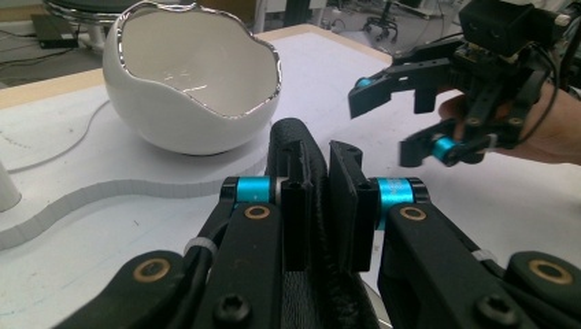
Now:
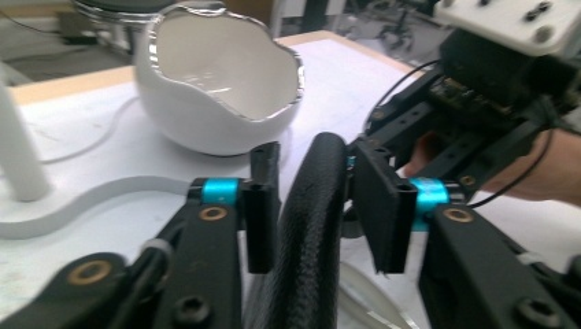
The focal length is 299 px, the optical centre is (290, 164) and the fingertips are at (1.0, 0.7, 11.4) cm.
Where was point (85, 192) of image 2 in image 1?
[58, 200]
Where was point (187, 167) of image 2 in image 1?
[164, 169]
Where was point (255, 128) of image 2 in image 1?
[233, 125]
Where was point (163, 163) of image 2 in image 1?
[140, 166]
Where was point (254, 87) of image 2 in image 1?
[232, 83]
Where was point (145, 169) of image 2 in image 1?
[122, 172]
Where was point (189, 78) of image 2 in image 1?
[163, 77]
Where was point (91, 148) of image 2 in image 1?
[63, 154]
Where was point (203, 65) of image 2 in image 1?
[177, 62]
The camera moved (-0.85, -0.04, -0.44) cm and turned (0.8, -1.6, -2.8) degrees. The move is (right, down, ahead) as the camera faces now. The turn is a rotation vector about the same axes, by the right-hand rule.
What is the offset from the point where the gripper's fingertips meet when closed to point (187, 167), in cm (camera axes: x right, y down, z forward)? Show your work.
Same point in image 1: (164, 169)
Lens distortion: small
Without the rotation = (164, 169) rotated by (-0.8, 1.6, 2.8) degrees = (174, 167)
Disparity in x = 174 - 187 = -13 px
Pixels from centre = 174 - 290 = -116 px
Depth = (focal length * move right - pixels from centre * move ahead) / disparity = (299 * (-0.85) - (-116) * (-0.44)) / (-13) = (-254.15 - 51.04) / (-13) = -305.19 / (-13) = 23.5 cm
Right of the camera = (x - centre x) * depth / focal length = (187 - 290) * 23.5 / 299 = -8.1 cm
Down from the camera = (y - centre y) * depth / focal length = (167 - 164) * 23.5 / 299 = 0.2 cm
From the fingertips = (right, down, depth) - fingertips = (-8.1, 0.2, 23.5) - (1.0, 0.7, 11.4) = (-9.1, -0.5, 12.1) cm
Is that point where the fingertips would close? no
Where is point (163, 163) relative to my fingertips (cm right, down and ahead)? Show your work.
Same point in image 1: (140, 166)
Lens distortion: small
Without the rotation = (140, 166) rotated by (-0.8, 1.6, 2.8) degrees = (150, 163)
Disparity in x = 150 - 163 = -13 px
Pixels from centre = 150 - 290 = -140 px
Depth = (focal length * move right - pixels from centre * move ahead) / disparity = (299 * (-0.85) - (-140) * (-0.44)) / (-13) = (-254.15 - 61.6) / (-13) = -315.75 / (-13) = 24.3 cm
Right of the camera = (x - centre x) * depth / focal length = (163 - 290) * 24.3 / 299 = -10.3 cm
Down from the camera = (y - centre y) * depth / focal length = (163 - 164) * 24.3 / 299 = -0.1 cm
From the fingertips = (right, down, depth) - fingertips = (-10.3, -0.1, 24.3) - (1.0, 0.7, 11.4) = (-11.3, -0.8, 12.9) cm
Is that point where the fingertips would close? no
